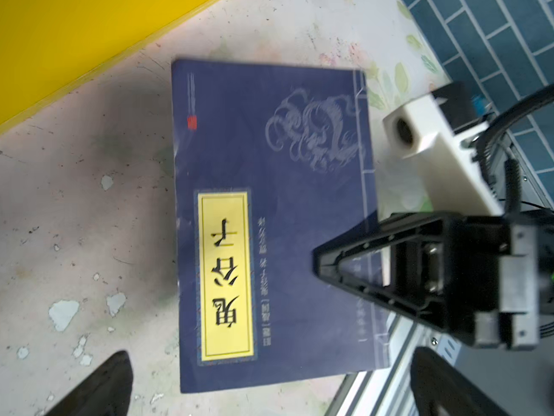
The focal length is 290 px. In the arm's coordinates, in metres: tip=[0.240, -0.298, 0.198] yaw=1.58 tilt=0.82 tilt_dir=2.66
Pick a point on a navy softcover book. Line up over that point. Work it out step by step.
Navy softcover book: pixel (274, 167)
Going straight down, the gripper lands at: (202, 322)
Offset right in the image: about 0.035 m
Offset up in the image: about 0.085 m
Image right, in the arm's axes = (cos(yaw), sin(yaw)) = (cos(1.58), sin(1.58)) = (-0.009, 1.000)
Image up, in the arm's axes = (-sin(yaw), cos(yaw)) = (-1.000, -0.009)
Move = offset right * image right + offset up * image up = 0.035 * (-0.009, 1.000) + 0.085 * (-1.000, -0.009) = (-0.085, 0.034) m
Target = tip + move = (0.240, -0.298) + (-0.085, 0.034) = (0.155, -0.264) m
Distance to move = sqrt((-0.085)^2 + 0.034^2) = 0.092 m
Lined up before the move (within 0.02 m)? 0.092 >= 0.02, so no
